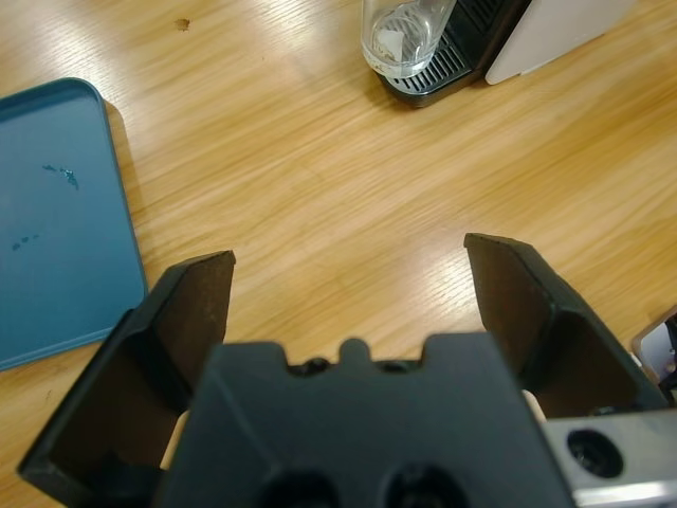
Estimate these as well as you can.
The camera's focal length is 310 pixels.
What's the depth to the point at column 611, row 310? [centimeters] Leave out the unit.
28.6

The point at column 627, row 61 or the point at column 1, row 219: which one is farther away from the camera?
point at column 627, row 61

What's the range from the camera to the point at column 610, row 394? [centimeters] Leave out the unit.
6.4

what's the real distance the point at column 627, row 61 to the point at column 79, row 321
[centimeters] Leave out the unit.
59.1

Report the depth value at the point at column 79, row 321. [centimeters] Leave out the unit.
25.8

